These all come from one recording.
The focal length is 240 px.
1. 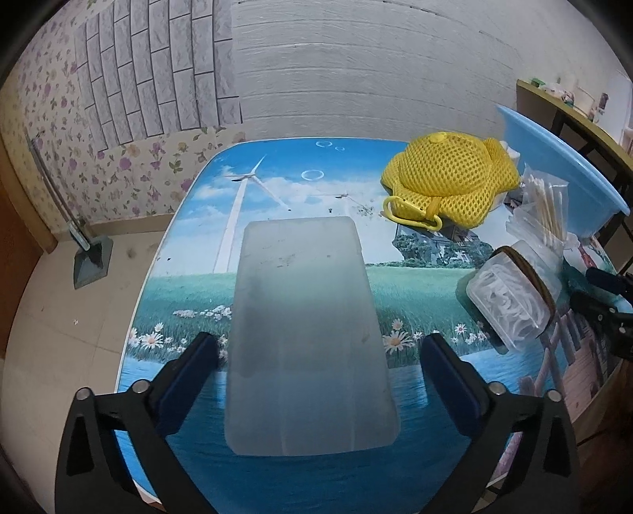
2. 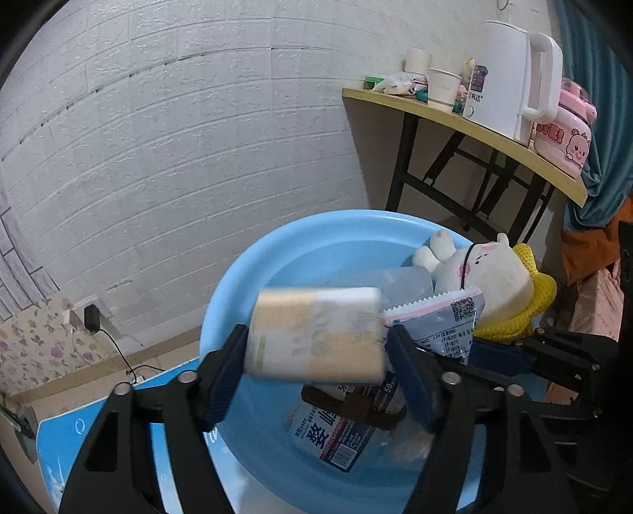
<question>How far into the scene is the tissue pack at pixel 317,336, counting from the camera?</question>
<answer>about 0.102 m</answer>
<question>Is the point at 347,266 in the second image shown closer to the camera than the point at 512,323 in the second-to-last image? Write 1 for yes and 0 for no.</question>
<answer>0</answer>
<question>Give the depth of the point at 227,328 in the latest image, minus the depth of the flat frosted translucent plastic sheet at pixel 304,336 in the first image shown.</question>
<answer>0.053 m</answer>
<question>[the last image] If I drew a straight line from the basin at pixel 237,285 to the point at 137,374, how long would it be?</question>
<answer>about 0.866 m</answer>
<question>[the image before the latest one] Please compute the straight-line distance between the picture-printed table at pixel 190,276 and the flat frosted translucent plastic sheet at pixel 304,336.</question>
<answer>about 0.094 m</answer>
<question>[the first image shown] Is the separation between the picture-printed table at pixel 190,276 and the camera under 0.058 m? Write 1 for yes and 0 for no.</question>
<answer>0</answer>
